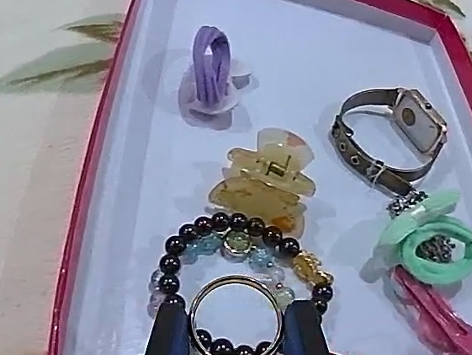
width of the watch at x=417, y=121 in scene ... 59 mm
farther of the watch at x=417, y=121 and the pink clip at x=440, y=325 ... the watch
